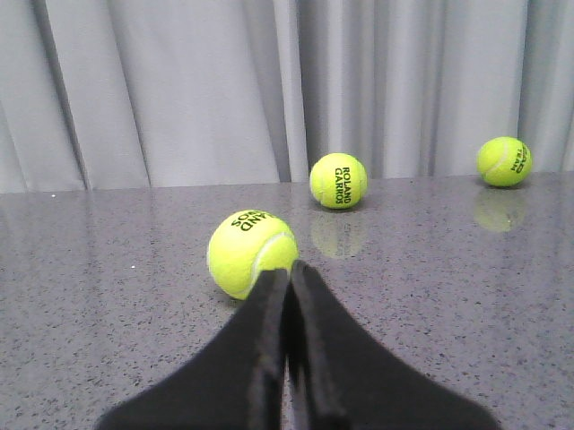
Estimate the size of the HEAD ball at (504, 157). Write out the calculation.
Real size ≈ 6.6 cm
Edges: (504, 136), (504, 187)
Size in the image = 187 - 136 = 51 px
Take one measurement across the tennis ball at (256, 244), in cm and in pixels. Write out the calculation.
Real size ≈ 6.7 cm
Edges: (211, 273), (288, 225)
Size in the image = √((288 - 211)² + (273 - 225)²) = 91 px
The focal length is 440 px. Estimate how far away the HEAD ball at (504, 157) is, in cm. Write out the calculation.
Depth = focal length × real size / size in the image = 440 × 6.6 / 51 = 56.9 cm
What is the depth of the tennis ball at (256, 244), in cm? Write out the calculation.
Depth = focal length × real size / size in the image = 440 × 6.7 / 91 = 32.4 cm
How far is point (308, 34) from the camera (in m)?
0.632
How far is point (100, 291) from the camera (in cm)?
36.7
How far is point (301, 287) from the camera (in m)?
0.106
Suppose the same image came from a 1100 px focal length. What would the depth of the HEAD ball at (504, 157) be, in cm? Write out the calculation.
Depth = focal length × real size / size in the image = 1100 × 6.6 / 51 = 142.4 cm
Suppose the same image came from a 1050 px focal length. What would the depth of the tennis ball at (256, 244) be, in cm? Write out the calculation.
Depth = focal length × real size / size in the image = 1050 × 6.7 / 91 = 77.3 cm
